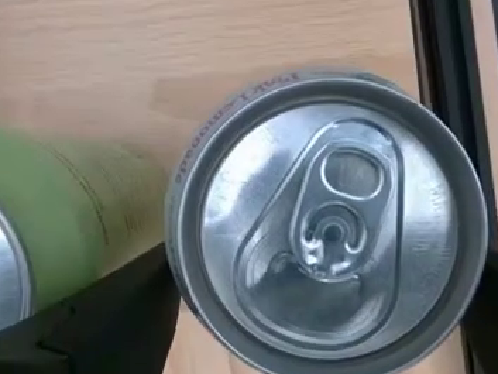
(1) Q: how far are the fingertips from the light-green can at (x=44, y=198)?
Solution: 62 mm
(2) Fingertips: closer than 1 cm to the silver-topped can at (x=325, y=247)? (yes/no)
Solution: no
